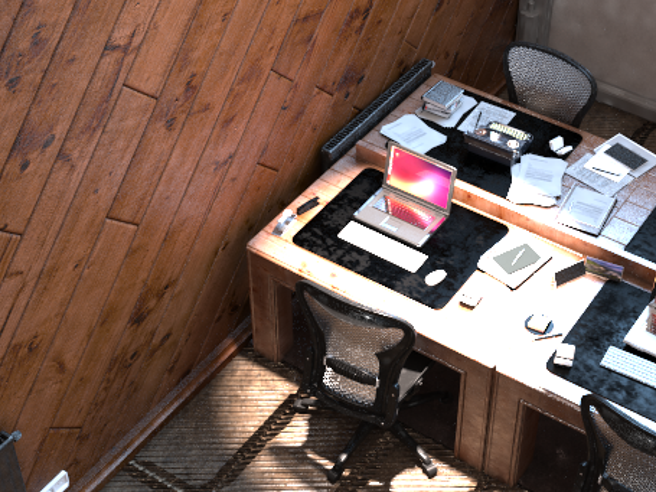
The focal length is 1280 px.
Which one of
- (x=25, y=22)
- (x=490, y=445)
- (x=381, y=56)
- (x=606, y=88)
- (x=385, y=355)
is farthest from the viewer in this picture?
(x=606, y=88)

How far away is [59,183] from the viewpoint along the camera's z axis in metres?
4.98

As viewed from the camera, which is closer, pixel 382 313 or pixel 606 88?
pixel 382 313

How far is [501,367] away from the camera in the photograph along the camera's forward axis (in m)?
5.55

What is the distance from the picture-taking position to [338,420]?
6.30 meters

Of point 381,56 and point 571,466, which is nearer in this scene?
point 571,466

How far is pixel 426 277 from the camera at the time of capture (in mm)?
5930

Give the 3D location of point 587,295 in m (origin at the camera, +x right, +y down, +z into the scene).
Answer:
(1.20, 0.23, 5.86)

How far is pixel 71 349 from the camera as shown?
549cm

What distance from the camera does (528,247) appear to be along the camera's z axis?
6.07 meters

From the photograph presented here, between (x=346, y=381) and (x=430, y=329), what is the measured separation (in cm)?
47

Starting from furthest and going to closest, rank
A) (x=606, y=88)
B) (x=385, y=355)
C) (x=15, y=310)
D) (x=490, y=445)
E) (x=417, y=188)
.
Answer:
1. (x=606, y=88)
2. (x=417, y=188)
3. (x=490, y=445)
4. (x=385, y=355)
5. (x=15, y=310)

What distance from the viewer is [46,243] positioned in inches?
199

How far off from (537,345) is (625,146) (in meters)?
1.52

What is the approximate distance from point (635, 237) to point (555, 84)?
1.12 m

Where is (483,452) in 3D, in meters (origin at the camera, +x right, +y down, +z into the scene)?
(0.73, 0.96, 5.97)

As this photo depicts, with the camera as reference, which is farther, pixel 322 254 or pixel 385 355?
pixel 322 254

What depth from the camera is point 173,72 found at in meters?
5.29

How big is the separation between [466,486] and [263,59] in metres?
2.19

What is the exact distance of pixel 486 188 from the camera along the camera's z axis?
21.1 feet

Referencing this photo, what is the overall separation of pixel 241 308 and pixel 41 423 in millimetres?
1396

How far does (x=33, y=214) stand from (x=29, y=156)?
0.26m

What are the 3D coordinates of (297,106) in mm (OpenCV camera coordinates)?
(-147, -685, 6250)
